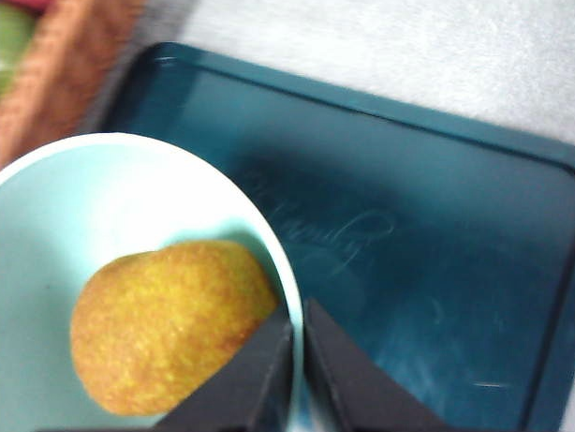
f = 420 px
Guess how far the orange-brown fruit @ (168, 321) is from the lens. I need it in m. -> about 0.120 m
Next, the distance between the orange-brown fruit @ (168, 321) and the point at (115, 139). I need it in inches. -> about 2.1 in
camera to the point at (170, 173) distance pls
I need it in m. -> about 0.133 m
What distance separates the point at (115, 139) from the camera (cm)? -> about 11.6 cm
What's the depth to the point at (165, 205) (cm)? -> about 15.0 cm
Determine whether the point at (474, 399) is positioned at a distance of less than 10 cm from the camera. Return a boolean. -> false
